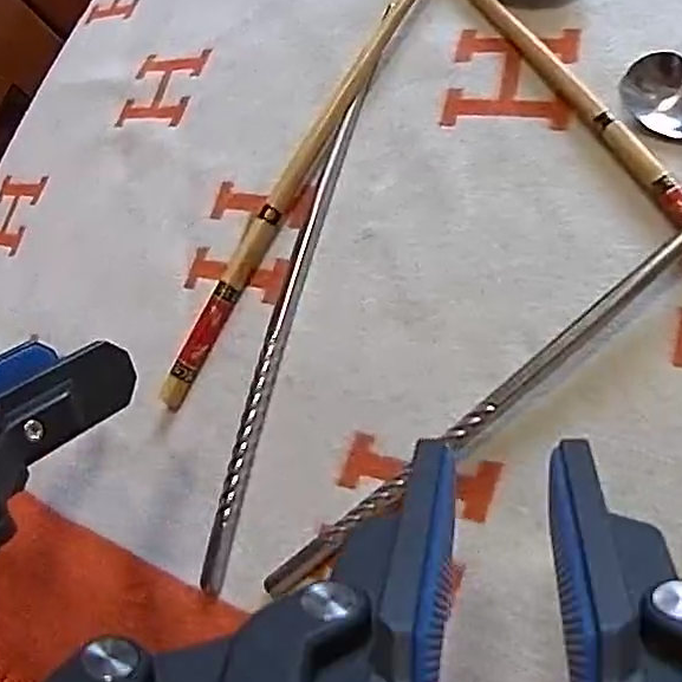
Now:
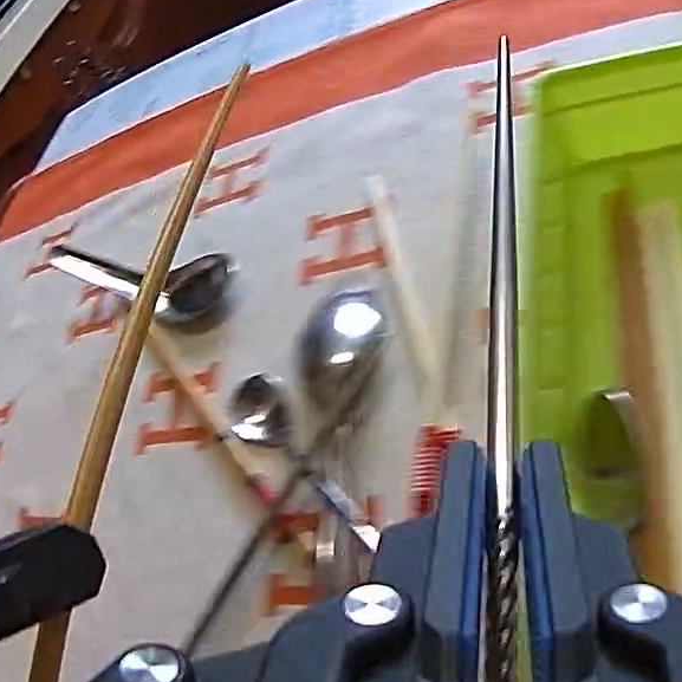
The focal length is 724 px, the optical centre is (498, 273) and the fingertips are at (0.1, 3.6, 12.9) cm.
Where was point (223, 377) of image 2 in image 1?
[588, 50]
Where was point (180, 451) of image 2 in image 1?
[518, 129]
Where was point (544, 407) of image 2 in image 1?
out of view
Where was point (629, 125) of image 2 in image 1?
out of view
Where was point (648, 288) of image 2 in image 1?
out of view
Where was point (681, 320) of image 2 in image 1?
out of view
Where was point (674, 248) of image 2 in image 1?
out of view
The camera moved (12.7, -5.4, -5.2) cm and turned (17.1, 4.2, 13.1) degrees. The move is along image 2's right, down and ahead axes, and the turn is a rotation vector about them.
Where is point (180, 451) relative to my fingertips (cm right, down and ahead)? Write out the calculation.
Match in image 1: (518, 129)
Lens distortion: too large to triangulate
Estimated depth ≈ 28.9 cm
Right of the camera ≈ -13.9 cm
Down from the camera ≈ 7.8 cm
Offset = (right, down, depth) - fingertips = (-13.9, 7.8, 28.9) - (0.1, 3.6, 12.9) = (-14.0, 4.2, 16.0) cm
Between the fingers? no
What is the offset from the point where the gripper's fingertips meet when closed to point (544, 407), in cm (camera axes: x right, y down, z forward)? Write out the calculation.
Match in image 1: out of view, so can't triangulate
Estimated depth ≈ 20.5 cm
Right of the camera = (x - centre x) * depth / focal length = (544 - 498) * 20.5 / 724 = 1.3 cm
Down from the camera = (y - centre y) * depth / focal length = (407 - 273) * 20.5 / 724 = 3.8 cm
Offset = (right, down, depth) - fingertips = (1.3, 3.8, 20.5) - (0.1, 3.6, 12.9) = (1.2, 0.2, 7.6) cm
Between the fingers? no
